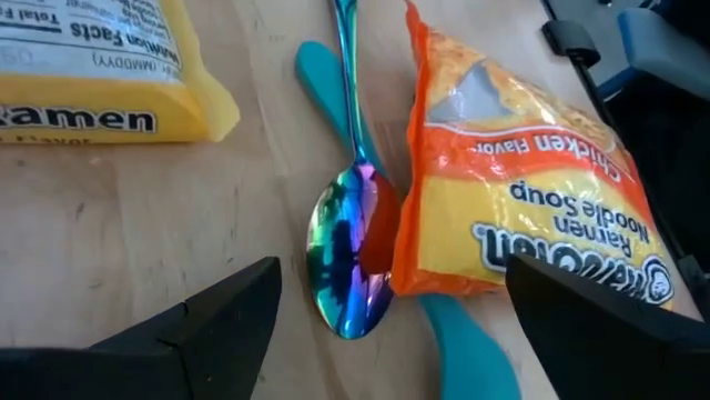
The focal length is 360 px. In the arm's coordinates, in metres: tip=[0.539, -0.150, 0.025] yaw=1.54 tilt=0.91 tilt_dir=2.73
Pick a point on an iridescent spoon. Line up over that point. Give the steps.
Iridescent spoon: at (350, 261)
Spot straight below the gripper: (391, 266)
Gap right in the picture ≈ -0.010 m
Gap up in the picture ≈ 0.003 m
Picture right, in the arm's axes = (cos(yaw), sin(yaw)) = (cos(1.54), sin(1.54)) = (0.031, 1.000)
Picture up, in the arm's axes = (-sin(yaw), cos(yaw)) = (-1.000, 0.031)
Move = gap right × picture right + gap up × picture up = -0.010 × (0.031, 1.000) + 0.003 × (-1.000, 0.031) = (-0.003, -0.010) m
Goal = tip + move = (0.539, -0.150) + (-0.003, -0.010) = (0.536, -0.160) m
Distance to move = √((-0.003)² + (-0.010)²) = 0.010 m
Lined up to begin with (within 0.02 m)? 0.010 < 0.02, so yes
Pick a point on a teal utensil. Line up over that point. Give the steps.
Teal utensil: at (327, 82)
Spot straight below the gripper: (391, 266)
Gap right in the picture ≈ -0.020 m
Gap up in the picture ≈ 0.074 m
Picture right, in the arm's axes = (cos(yaw), sin(yaw)) = (cos(1.54), sin(1.54)) = (0.031, 1.000)
Picture up, in the arm's axes = (-sin(yaw), cos(yaw)) = (-1.000, 0.031)
Move = gap right × picture right + gap up × picture up = -0.020 × (0.031, 1.000) + 0.074 × (-1.000, 0.031) = (-0.075, -0.018) m
Goal = tip + move = (0.539, -0.150) + (-0.075, -0.018) = (0.464, -0.168) m
Distance to move = √((-0.075)² + (-0.018)²) = 0.077 m
Lined up to begin with (within 0.02 m)? 0.077 ≥ 0.02, so no
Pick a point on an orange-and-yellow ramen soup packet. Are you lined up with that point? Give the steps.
Orange-and-yellow ramen soup packet: at (521, 200)
Spot straight below the gripper: (391, 266)
Gap right in the picture ≈ 0.044 m
Gap up in the picture ≈ 0.025 m
Picture right, in the arm's axes = (cos(yaw), sin(yaw)) = (cos(1.54), sin(1.54)) = (0.031, 1.000)
Picture up, in the arm's axes = (-sin(yaw), cos(yaw)) = (-1.000, 0.031)
Move = gap right × picture right + gap up × picture up = 0.044 × (0.031, 1.000) + 0.025 × (-1.000, 0.031) = (-0.024, 0.045) m
Goal = tip + move = (0.539, -0.150) + (-0.024, 0.045) = (0.515, -0.105) m
Distance to move = √((-0.024)² + 0.045²) = 0.051 m
Lined up (within 0.02 m)? 0.051 ≥ 0.02, so no
